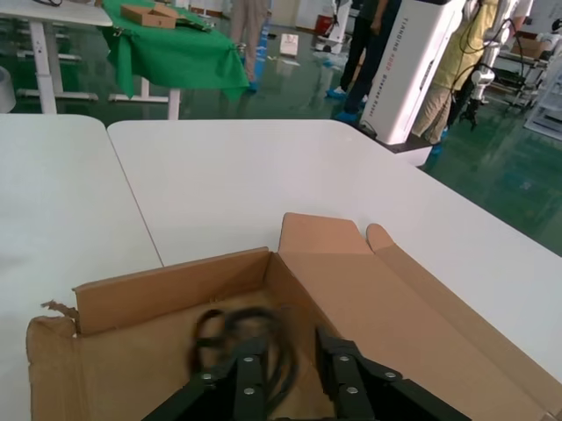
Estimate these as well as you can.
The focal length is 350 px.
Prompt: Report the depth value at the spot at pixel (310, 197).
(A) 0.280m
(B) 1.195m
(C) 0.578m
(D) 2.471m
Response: C

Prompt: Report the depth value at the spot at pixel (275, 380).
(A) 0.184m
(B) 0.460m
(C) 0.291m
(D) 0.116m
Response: C

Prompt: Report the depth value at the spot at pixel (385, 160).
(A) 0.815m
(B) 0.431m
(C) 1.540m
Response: A

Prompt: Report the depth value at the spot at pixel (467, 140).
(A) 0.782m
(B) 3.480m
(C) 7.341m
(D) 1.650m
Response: B

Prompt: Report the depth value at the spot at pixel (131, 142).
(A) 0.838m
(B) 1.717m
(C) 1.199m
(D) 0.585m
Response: D

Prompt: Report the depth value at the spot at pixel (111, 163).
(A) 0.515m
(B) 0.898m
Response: A

